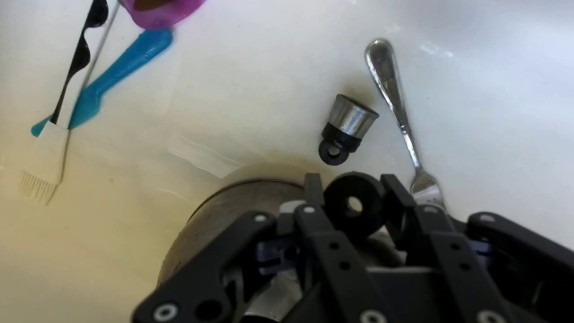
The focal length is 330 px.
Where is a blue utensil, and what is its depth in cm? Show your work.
Location: (154, 41)
Endpoints: (71, 118), (167, 28)
Apparent span = sqrt((167 - 71)^2 + (118 - 28)^2) = 132 px
True span: about 13.0 cm
Depth = focal length * true span / apparent span = 330 * 13.0 / 132 = 32.5 cm
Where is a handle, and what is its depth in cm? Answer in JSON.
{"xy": [379, 53], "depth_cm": 29.6}
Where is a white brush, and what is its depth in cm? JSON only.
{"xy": [42, 169], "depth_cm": 33.0}
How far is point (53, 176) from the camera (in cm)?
33.1
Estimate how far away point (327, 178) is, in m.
0.33
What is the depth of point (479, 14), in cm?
28.6
